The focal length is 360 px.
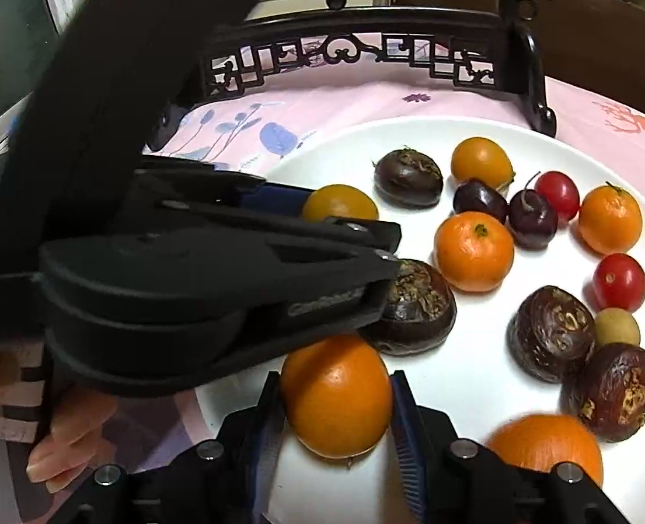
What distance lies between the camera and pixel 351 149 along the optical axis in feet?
0.693

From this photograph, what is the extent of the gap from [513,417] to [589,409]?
0.105 ft

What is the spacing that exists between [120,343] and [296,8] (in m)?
1.258

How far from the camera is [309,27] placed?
0.954ft

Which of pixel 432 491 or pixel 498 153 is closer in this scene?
pixel 432 491

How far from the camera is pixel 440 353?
141mm

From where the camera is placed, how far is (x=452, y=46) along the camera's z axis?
0.938ft

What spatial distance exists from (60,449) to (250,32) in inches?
14.29

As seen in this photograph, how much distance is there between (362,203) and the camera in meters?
0.157

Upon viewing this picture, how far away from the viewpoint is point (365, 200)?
159 mm

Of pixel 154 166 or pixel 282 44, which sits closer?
pixel 154 166

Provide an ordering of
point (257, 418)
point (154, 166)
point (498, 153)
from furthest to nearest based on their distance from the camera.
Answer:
point (498, 153)
point (154, 166)
point (257, 418)

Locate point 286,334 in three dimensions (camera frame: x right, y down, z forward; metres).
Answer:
(-0.007, 0.014, 0.071)

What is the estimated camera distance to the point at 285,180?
0.192 meters

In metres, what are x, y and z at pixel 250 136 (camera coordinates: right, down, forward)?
(-0.061, -0.106, 0.287)

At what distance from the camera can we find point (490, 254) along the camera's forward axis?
0.455 ft

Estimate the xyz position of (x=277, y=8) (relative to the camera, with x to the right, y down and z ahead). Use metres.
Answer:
(-0.164, -0.880, 1.009)

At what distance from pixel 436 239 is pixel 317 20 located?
26.0 centimetres

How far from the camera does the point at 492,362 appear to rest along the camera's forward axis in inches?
5.28

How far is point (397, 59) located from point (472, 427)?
32.3 cm

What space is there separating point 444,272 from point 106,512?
147 millimetres

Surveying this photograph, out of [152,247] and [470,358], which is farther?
[470,358]

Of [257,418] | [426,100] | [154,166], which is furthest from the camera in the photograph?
[426,100]
